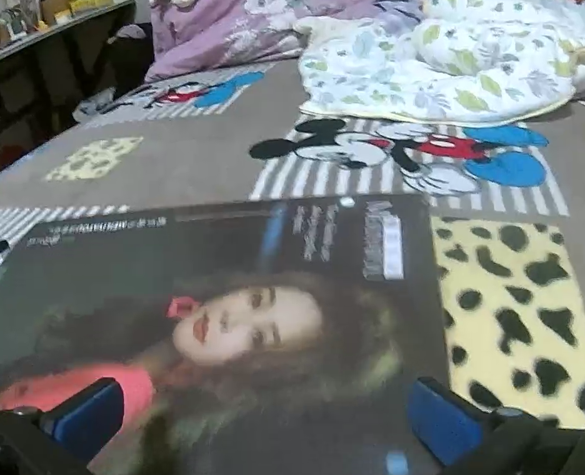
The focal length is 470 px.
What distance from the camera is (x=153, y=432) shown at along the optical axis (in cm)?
15.7

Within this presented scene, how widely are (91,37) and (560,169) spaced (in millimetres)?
1871

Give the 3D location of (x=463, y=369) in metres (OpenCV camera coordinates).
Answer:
(0.114, 0.085, 0.285)

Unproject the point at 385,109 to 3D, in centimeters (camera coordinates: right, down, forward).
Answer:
(13.3, -18.4, 63.8)

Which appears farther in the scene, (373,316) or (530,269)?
(530,269)

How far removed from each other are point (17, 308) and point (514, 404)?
1.011 feet

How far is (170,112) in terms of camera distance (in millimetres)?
841

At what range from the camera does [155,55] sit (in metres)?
1.29

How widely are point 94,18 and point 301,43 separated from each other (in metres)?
1.14

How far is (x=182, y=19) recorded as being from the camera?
105.5 centimetres

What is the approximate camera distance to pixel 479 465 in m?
0.07

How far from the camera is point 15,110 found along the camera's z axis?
180.0cm

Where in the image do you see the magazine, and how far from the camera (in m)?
[201,324], 0.202 m

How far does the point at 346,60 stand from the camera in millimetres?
834

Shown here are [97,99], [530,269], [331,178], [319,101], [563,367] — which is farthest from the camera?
[97,99]

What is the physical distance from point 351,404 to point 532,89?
59.0cm

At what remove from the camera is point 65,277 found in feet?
0.82

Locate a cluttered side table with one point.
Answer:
(14, 49)

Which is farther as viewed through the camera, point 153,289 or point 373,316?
point 153,289
